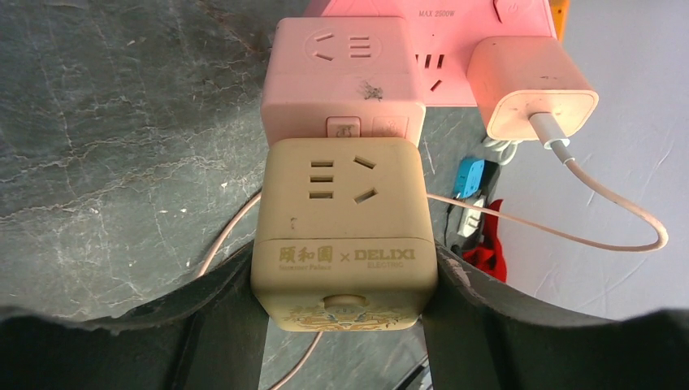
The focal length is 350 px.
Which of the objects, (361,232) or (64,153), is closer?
(361,232)

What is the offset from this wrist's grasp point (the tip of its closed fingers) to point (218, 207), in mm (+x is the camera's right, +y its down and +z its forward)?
(-73, -12, 51)

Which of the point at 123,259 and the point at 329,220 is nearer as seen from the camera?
the point at 329,220

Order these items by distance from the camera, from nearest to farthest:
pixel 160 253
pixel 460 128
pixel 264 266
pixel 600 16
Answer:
pixel 264 266, pixel 160 253, pixel 460 128, pixel 600 16

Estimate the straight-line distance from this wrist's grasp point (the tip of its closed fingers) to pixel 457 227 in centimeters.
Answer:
46.5

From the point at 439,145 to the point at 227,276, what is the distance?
0.37 meters

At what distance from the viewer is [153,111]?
15.7cm

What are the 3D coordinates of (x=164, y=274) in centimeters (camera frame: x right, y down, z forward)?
(-9.9, 4.2, 18.6)

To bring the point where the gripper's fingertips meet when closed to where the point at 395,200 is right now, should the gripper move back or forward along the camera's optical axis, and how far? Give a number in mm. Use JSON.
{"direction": "back", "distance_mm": 38}

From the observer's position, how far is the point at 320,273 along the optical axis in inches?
3.88

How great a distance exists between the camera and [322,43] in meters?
0.14

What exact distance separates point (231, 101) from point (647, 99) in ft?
2.37

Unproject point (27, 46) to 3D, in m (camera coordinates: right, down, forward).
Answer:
(-0.110, -0.051, 0.119)

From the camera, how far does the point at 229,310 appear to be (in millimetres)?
84

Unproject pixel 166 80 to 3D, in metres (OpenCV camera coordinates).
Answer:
(-0.083, -0.052, 0.157)

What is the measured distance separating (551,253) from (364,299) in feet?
2.39

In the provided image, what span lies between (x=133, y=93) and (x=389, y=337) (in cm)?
44.2

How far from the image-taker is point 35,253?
138 millimetres

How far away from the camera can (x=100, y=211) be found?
152mm

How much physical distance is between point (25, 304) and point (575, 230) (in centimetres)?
78.2

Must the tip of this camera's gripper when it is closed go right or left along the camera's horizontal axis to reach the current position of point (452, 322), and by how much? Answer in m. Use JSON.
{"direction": "right", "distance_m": 0.029}

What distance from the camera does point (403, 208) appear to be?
0.11 meters

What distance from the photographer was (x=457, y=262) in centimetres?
10.6

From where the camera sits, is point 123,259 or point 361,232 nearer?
point 361,232

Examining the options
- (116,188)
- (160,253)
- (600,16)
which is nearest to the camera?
(116,188)

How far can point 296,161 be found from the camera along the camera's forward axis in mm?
118

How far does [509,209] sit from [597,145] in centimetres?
19.9
